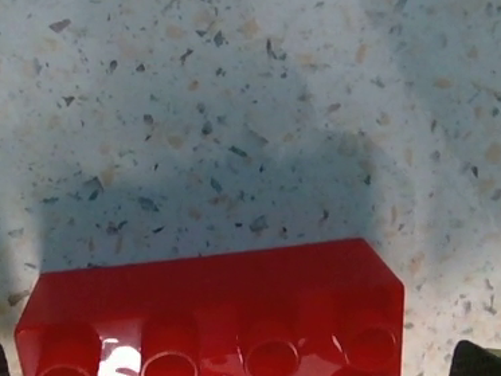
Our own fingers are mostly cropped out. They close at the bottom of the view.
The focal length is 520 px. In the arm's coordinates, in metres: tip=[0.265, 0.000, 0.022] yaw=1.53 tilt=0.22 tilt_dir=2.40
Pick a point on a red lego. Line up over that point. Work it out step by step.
Red lego: at (215, 357)
Where the gripper would land: (229, 373)
Error right in the picture ≈ -0.002 m
Error up in the picture ≈ 0.006 m
Picture right, in the arm's axes = (cos(yaw), sin(yaw)) = (cos(1.53), sin(1.53)) = (0.041, 0.999)
Picture up, in the arm's axes = (-sin(yaw), cos(yaw)) = (-0.999, 0.041)
Move = error right * picture right + error up * picture up = -0.002 * (0.041, 0.999) + 0.006 * (-0.999, 0.041) = (-0.006, -0.002) m
Target = tip + move = (0.265, 0.000) + (-0.006, -0.002) = (0.259, -0.002) m
Length of the move = sqrt((-0.006)^2 + (-0.002)^2) = 0.006 m
Already lined up (within 0.02 m)? 0.006 < 0.02, so yes
